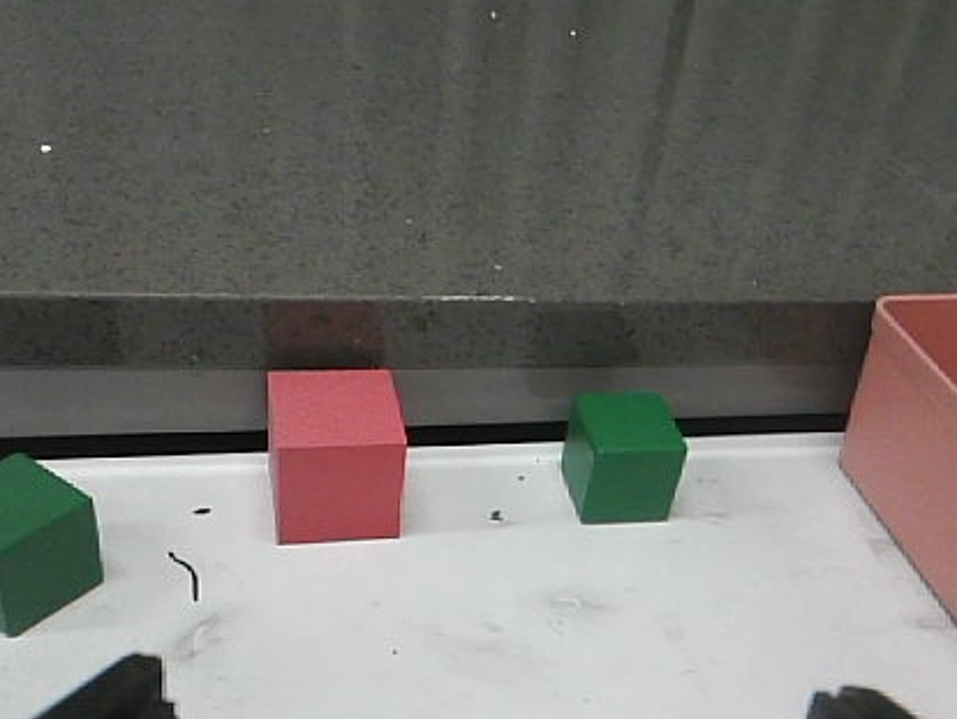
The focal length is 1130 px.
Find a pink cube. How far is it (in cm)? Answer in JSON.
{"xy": [336, 426], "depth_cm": 52.3}
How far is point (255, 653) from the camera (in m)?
0.493
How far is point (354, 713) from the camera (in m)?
0.475
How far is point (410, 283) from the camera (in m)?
0.565
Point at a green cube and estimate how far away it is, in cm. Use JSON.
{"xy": [12, 530], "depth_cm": 46.2}
